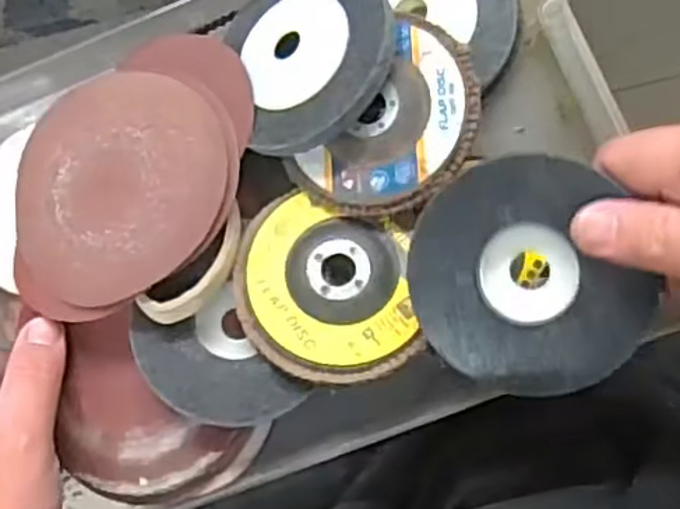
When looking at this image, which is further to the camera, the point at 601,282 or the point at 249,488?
the point at 249,488

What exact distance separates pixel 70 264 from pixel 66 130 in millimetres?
70

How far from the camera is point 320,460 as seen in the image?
0.38m

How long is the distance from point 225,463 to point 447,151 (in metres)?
0.18

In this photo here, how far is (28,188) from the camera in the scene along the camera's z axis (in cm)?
40.4

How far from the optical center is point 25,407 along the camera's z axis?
34.8 cm

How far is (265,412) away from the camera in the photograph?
36.4 cm

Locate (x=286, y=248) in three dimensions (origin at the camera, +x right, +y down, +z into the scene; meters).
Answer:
(-0.025, -0.003, 0.380)

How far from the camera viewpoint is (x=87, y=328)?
0.40m

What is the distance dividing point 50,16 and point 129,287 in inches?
31.18

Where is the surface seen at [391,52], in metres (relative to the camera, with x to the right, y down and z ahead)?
(0.023, -0.090, 0.358)

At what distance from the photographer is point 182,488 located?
386mm

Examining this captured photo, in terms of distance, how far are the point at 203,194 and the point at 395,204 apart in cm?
8.9

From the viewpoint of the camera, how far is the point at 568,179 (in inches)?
12.73

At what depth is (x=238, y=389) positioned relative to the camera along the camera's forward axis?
369 mm

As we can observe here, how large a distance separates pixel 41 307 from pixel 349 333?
0.492 feet

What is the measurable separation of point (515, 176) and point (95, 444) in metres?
0.23

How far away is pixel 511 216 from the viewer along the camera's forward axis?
330 mm

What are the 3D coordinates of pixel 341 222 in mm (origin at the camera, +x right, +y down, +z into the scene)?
(1, -15, 383)

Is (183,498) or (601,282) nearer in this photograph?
(601,282)
